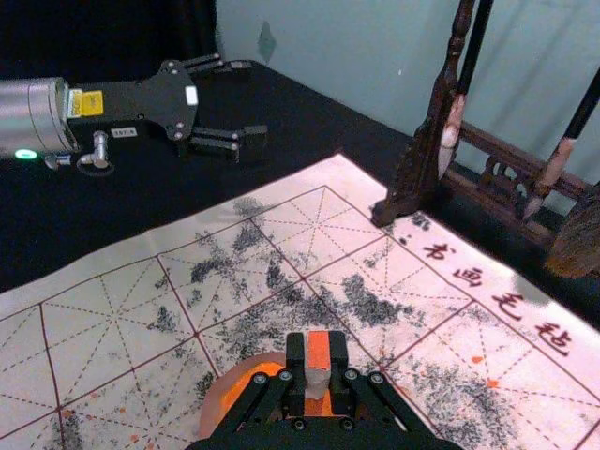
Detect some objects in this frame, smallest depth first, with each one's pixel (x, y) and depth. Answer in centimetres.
1. calligraphy brush: [575, 252]; 22.3 cm
2. calligraphy brush: [552, 171]; 23.2 cm
3. white calligraphy mat: [123, 346]; 27.6 cm
4. dark wooden brush stand: [509, 177]; 27.9 cm
5. calligraphy brush: [449, 142]; 29.6 cm

